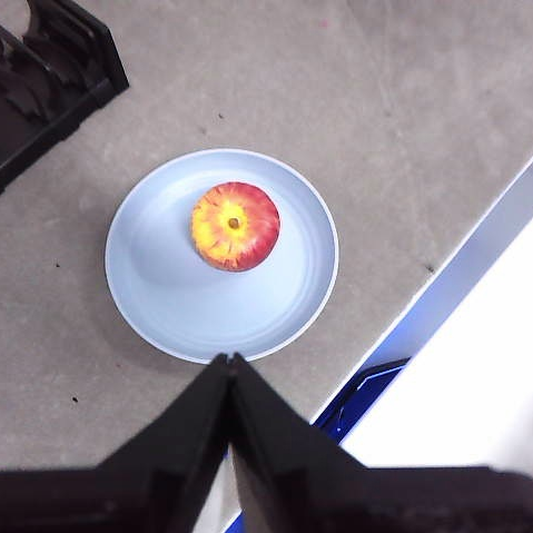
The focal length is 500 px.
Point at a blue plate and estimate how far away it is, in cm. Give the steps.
Pixel: (166, 289)
Opposite edges: (104, 263), (337, 247)
Size in pixels = √((337 - 104)² + (263 - 247)²) = 234 px
Physical size ≈ 19.8 cm
Distance from the camera = focal length · physical size / size in pixels = 500 · 19.8 / 234 = 42.3 cm
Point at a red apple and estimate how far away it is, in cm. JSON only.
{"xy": [234, 226], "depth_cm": 39.6}
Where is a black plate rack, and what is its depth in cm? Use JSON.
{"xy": [32, 100], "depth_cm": 50.2}
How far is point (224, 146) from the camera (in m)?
0.49
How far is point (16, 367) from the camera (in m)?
0.43
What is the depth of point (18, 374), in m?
0.43
